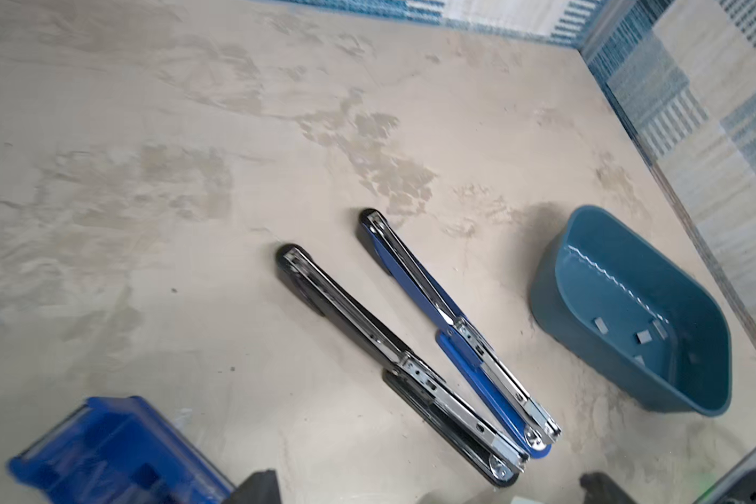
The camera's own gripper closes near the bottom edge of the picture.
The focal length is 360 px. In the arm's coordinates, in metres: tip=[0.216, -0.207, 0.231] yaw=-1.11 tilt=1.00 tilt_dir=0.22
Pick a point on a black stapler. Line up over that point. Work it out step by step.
Black stapler: pixel (396, 362)
Where the gripper would land: (323, 497)
Offset right in the picture ≈ 0.048 m
Offset up in the picture ≈ 0.097 m
Picture right, in the arm's axes = (cos(yaw), sin(yaw)) = (cos(-1.11), sin(-1.11)) = (0.445, -0.896)
Picture up, in the arm's axes = (-sin(yaw), cos(yaw)) = (0.896, 0.445)
Move = offset right × picture right + offset up × picture up = 0.048 × (0.445, -0.896) + 0.097 × (0.896, 0.445) = (0.108, 0.000) m
Target = tip + move = (0.216, -0.207) + (0.108, 0.000) = (0.324, -0.207) m
Distance to move = √(0.108² + 0.000²) = 0.108 m
Lined up to begin with (within 0.02 m)? 0.108 ≥ 0.02, so no
